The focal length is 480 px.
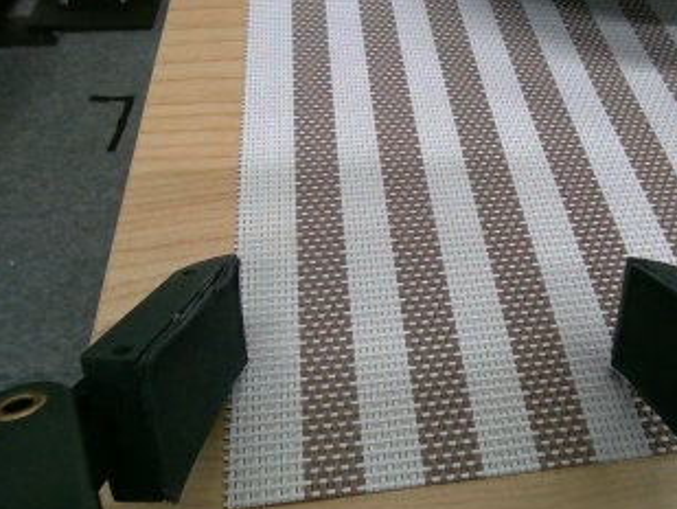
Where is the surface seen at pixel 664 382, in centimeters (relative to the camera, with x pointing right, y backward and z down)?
(5.2, -7.1, 2.1)

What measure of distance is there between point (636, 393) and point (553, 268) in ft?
0.104

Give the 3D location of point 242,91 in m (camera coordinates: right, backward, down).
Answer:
(-0.028, -0.143, -0.048)

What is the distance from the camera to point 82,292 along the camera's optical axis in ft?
2.815

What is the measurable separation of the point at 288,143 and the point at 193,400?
0.078 meters

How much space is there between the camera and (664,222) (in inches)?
4.36

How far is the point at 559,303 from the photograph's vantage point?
0.335 ft

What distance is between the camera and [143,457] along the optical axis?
2.55 inches

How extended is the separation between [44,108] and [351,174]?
3.900 feet

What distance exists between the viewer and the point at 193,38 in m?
0.156

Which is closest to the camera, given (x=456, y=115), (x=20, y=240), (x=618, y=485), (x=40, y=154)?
(x=618, y=485)

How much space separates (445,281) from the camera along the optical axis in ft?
0.352

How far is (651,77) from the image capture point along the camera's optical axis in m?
0.136

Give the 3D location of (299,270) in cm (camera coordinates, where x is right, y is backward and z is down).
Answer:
(-0.9, -11.1, 0.4)

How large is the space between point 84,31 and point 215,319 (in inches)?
54.99

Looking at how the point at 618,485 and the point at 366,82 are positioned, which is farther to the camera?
the point at 366,82

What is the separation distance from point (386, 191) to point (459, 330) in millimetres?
40

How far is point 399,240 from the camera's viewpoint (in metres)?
0.114

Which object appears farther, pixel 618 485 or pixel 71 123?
pixel 71 123

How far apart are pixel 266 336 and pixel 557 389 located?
2.44 inches

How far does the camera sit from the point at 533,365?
0.096 meters

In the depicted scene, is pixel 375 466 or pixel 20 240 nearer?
pixel 375 466

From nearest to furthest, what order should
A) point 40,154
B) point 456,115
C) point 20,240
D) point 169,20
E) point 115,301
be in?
point 115,301 < point 456,115 < point 169,20 < point 20,240 < point 40,154
